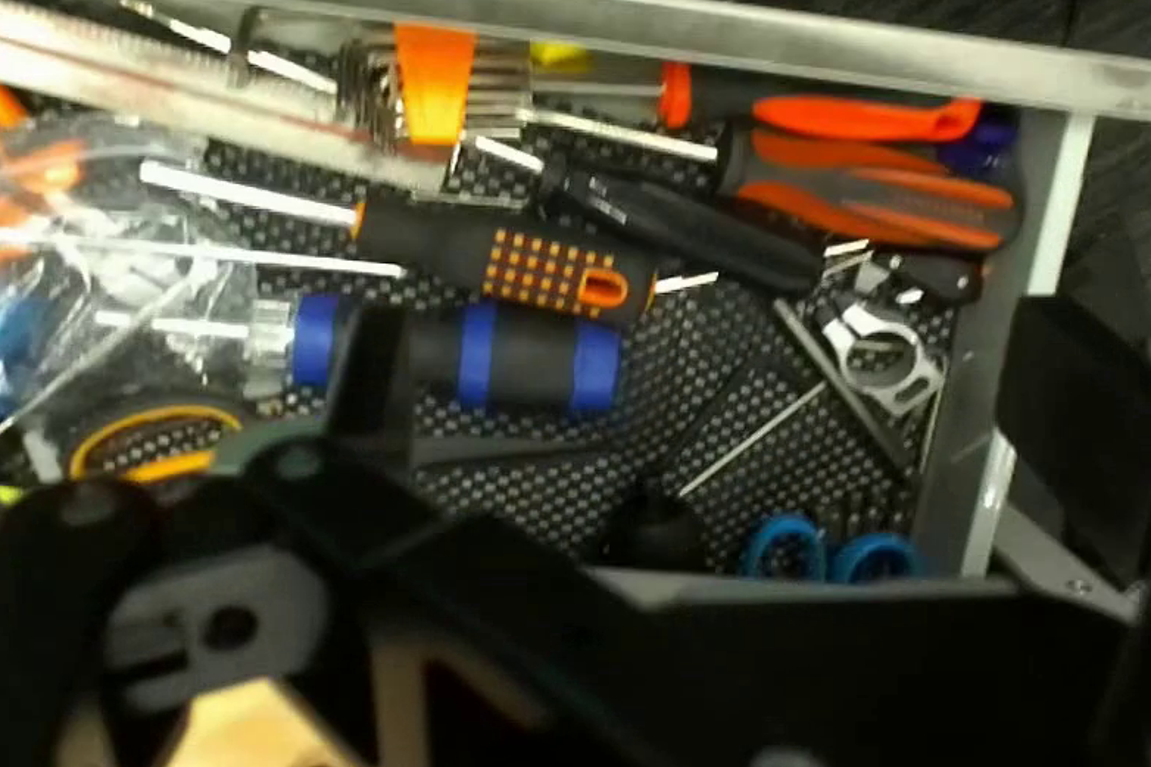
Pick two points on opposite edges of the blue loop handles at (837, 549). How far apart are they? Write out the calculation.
Physical span ≈ 6.4 cm
Opposite edges: (747, 543), (916, 556)
Span in pixels = √((916 - 747)² + (556 - 543)²) = 169 px
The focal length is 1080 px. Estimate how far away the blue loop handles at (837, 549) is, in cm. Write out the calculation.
Depth = focal length × physical span / span in pixels = 1080 × 6.4 / 169 = 40.9 cm
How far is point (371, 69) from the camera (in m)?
0.363
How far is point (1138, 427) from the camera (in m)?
0.129
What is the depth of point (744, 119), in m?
0.375
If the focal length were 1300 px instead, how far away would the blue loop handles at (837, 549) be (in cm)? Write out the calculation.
Depth = focal length × physical span / span in pixels = 1300 × 6.4 / 169 = 49.2 cm
